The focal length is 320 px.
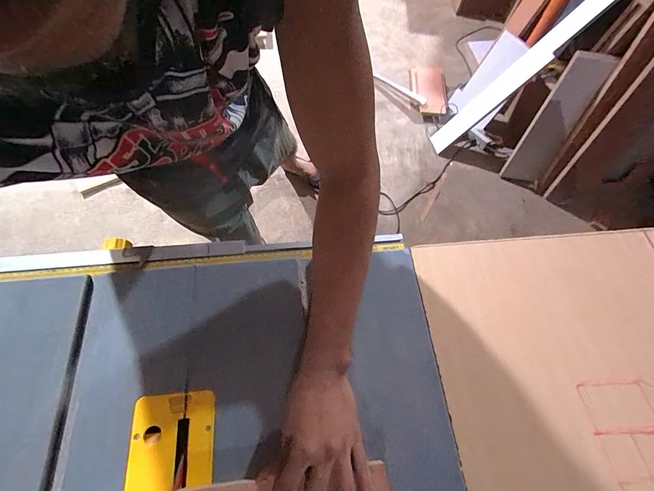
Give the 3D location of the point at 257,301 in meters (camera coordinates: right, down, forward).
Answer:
(-0.100, 0.081, 0.456)

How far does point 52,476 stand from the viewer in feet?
1.184

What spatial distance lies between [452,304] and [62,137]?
1.526 ft

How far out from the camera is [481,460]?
379mm

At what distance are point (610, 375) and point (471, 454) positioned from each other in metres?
0.225

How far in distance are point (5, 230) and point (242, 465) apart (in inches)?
57.33

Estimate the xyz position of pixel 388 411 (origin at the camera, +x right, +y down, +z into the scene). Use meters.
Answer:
(0.079, 0.211, 0.403)

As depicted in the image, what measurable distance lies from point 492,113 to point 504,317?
124.3 centimetres

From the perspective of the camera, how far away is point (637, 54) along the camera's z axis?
974mm

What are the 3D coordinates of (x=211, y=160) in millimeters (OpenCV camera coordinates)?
(-217, -159, 596)

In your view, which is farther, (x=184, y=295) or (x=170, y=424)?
(x=184, y=295)

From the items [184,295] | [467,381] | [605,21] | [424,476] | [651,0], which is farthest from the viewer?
[605,21]

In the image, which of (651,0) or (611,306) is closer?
(611,306)

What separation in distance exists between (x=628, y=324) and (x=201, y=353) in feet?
1.969

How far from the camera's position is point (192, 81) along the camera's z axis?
23.4 centimetres

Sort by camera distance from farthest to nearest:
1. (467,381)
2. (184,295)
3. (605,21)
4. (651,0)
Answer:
(605,21)
(651,0)
(184,295)
(467,381)

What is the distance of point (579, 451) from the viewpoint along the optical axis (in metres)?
0.386

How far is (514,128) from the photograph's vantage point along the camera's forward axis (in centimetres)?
147.4

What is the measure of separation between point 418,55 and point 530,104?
67.0 centimetres

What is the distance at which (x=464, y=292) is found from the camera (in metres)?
0.468

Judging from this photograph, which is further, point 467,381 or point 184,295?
point 184,295

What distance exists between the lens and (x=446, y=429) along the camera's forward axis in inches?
15.41

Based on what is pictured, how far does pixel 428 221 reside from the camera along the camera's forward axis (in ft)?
4.501
